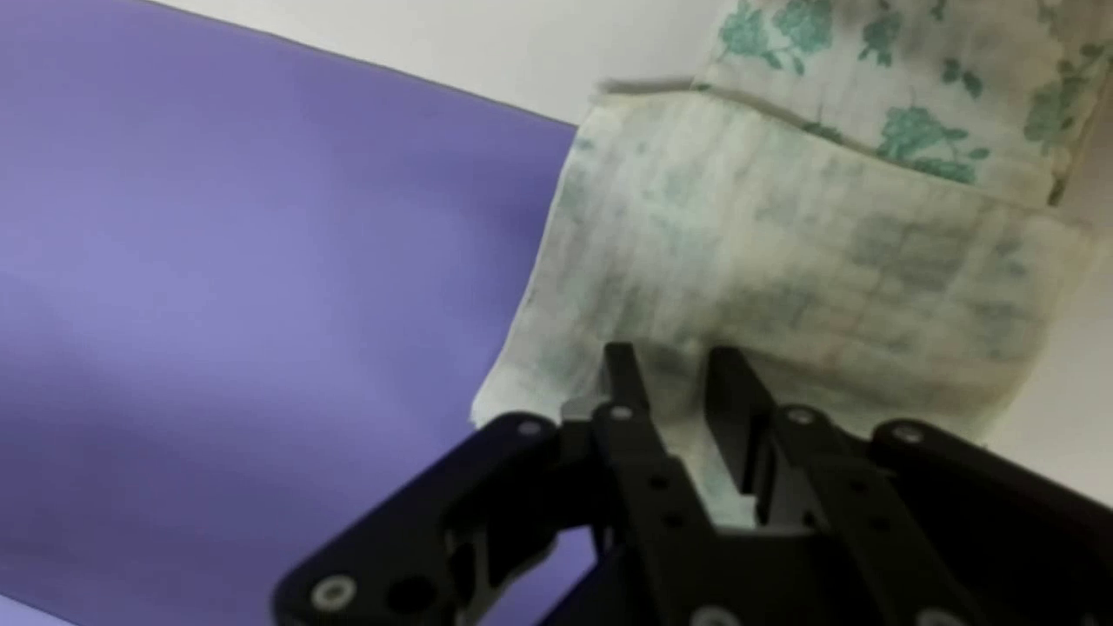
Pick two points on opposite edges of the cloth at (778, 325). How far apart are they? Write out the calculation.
Real size: about 13.4 cm
Edges: (544, 236), (1000, 410)
Size in pixels = sqrt((1000 - 544)^2 + (410 - 236)^2) = 488 px
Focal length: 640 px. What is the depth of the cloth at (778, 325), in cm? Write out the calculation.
Distance from the camera = focal length * real size / size in pixels = 640 * 13.4 / 488 = 17.6 cm
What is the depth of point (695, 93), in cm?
16.0
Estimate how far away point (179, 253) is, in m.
0.172
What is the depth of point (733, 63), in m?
0.160
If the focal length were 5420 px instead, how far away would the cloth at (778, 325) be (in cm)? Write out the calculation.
Distance from the camera = focal length * real size / size in pixels = 5420 * 13.4 / 488 = 148.8 cm
